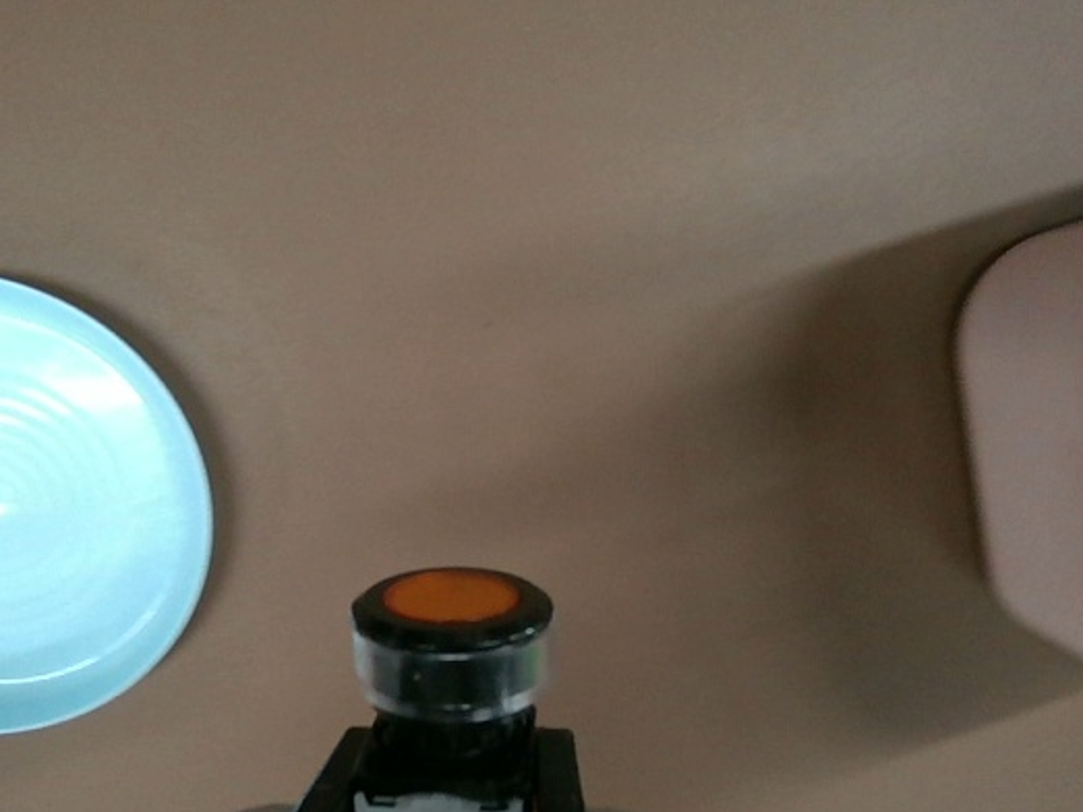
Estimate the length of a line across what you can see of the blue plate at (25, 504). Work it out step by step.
Physical span ≈ 18.1 cm
Opposite edges: (22, 286), (22, 730)
Span in pixels = 730 − 286 = 444 px
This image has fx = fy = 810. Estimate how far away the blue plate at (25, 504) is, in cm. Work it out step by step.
Depth = focal length × physical span ÷ span in pixels = 810 × 18.1 ÷ 444 = 33.0 cm
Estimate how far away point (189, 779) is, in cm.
36.7
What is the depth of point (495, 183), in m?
0.334
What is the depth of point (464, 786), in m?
0.121
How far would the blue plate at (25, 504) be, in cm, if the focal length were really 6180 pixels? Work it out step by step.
Depth = focal length × physical span ÷ span in pixels = 6180 × 18.1 ÷ 444 = 251.9 cm
